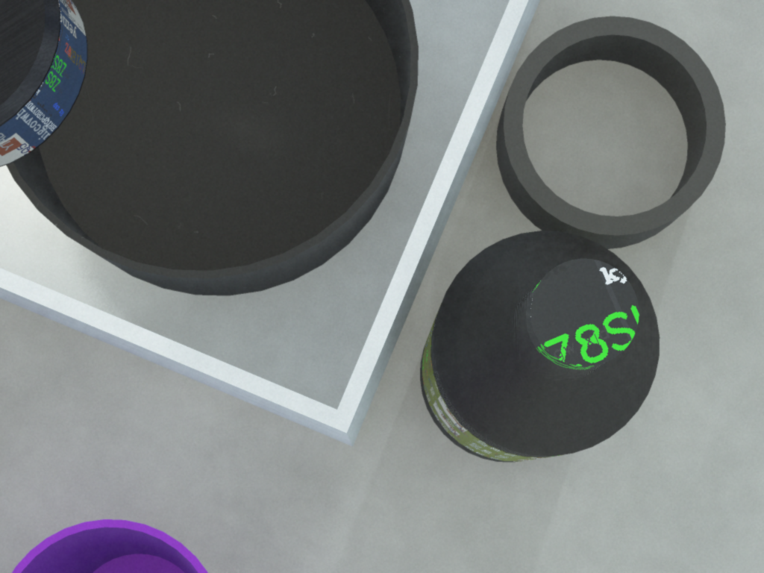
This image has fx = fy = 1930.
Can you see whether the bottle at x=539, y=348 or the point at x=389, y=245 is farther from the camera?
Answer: the point at x=389, y=245
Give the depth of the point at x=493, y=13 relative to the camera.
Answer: ~0.846 meters
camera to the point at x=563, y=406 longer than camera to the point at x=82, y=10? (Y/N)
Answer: N
